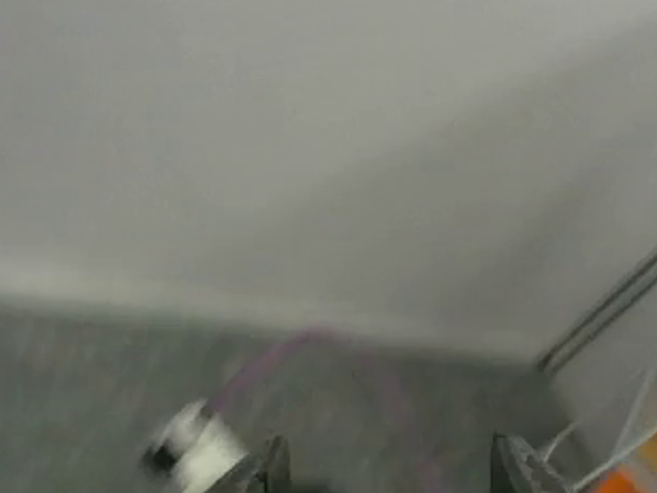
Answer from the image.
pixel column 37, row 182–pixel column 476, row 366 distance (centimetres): 58
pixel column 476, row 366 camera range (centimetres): 104
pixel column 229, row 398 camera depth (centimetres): 80
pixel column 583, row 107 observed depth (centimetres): 82
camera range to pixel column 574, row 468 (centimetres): 97
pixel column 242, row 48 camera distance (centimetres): 67
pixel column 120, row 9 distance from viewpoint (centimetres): 62
